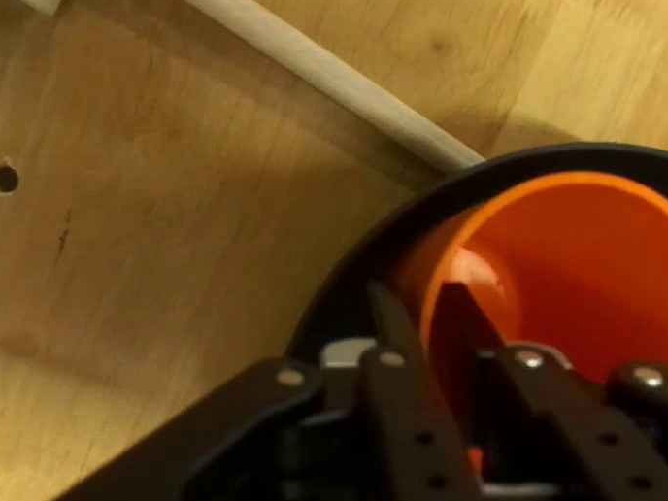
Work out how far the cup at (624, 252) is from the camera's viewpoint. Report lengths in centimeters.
19.9 cm.
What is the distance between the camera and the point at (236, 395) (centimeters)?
11.4 cm.
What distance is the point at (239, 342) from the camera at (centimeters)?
24.5 cm.
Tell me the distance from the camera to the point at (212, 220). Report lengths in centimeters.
23.8 cm.
